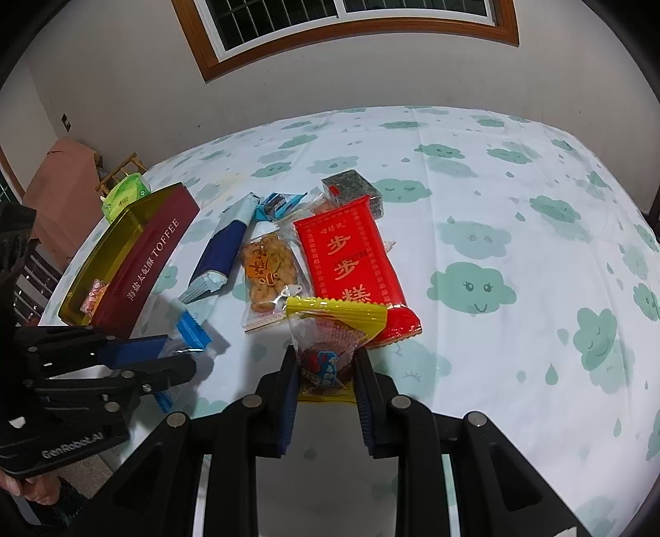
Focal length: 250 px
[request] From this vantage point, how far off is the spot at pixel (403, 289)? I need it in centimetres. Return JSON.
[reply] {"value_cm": 16.9}
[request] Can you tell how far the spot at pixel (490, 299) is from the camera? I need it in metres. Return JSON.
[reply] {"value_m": 0.147}
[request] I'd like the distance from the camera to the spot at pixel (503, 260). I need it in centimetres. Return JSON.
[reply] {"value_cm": 16.2}
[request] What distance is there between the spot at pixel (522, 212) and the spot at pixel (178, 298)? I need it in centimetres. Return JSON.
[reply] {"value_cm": 34.9}
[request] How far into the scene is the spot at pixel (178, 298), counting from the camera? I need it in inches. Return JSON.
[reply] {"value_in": 8.8}
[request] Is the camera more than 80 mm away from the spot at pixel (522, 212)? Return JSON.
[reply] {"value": true}
